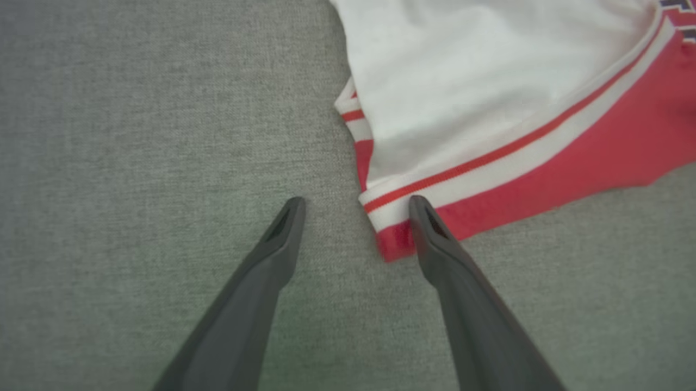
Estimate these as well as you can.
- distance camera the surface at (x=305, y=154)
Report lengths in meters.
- Somewhere near 0.105 meters.
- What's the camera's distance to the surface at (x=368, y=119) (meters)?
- Looks like 0.103 meters.
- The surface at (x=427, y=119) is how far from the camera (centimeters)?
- Roughly 10.3 centimeters from the viewpoint.
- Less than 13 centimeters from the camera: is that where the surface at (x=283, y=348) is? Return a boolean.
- true
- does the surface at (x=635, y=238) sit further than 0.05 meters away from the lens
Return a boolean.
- true
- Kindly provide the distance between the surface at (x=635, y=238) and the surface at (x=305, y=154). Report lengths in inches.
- approx 5.8 inches
